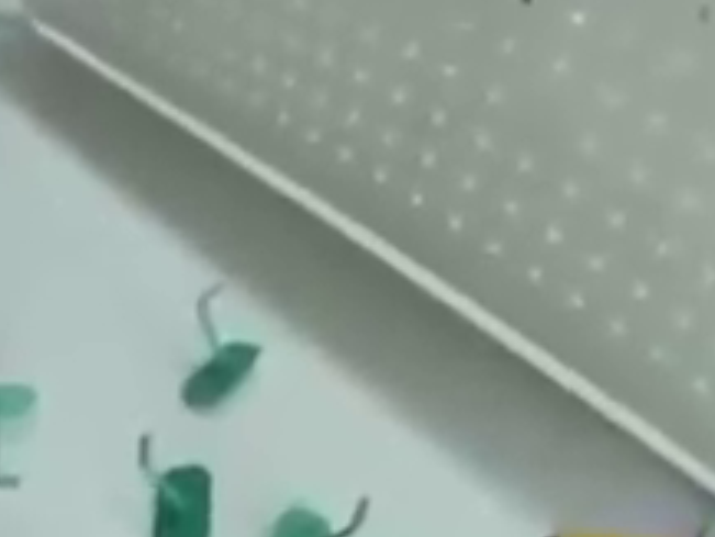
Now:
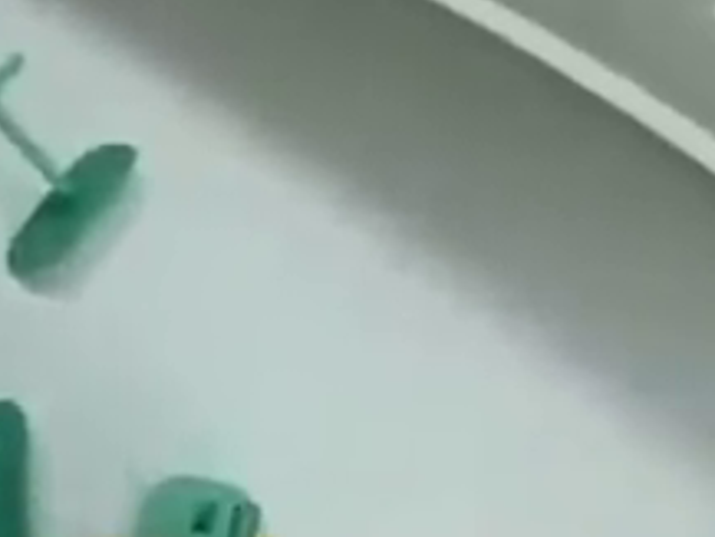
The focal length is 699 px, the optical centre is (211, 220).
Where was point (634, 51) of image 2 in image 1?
[528, 323]
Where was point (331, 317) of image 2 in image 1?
[358, 443]
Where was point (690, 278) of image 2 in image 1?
[547, 442]
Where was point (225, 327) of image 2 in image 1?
[305, 442]
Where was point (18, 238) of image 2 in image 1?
[187, 382]
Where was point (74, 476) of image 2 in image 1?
[226, 506]
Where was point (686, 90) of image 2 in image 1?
[555, 345]
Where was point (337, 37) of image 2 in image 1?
[363, 301]
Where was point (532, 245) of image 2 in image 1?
[461, 420]
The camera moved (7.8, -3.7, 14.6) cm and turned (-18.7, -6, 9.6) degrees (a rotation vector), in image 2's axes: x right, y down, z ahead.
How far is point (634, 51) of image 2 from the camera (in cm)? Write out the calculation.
Match in image 1: (528, 323)
Lens distortion: too large to triangulate
Depth by eye ≈ 16.9 cm
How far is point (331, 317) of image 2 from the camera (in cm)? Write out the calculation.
Match in image 1: (358, 443)
Lens distortion: too large to triangulate
Depth by eye ≈ 16.1 cm
